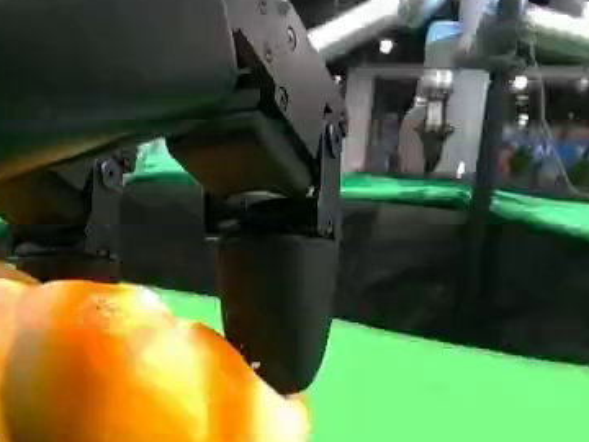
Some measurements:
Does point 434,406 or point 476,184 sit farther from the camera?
Measured from the camera, the farther of point 434,406 and point 476,184 is point 476,184.
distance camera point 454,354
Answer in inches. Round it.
The scene depth at point 454,354 is 18 in.
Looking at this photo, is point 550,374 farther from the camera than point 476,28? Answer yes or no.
No
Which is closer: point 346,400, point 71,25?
When point 346,400 and point 71,25 are compared by distance to the camera, the closer is point 71,25.
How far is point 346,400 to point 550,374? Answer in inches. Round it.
Between point 346,400 and point 550,374, the distance is 7 in.
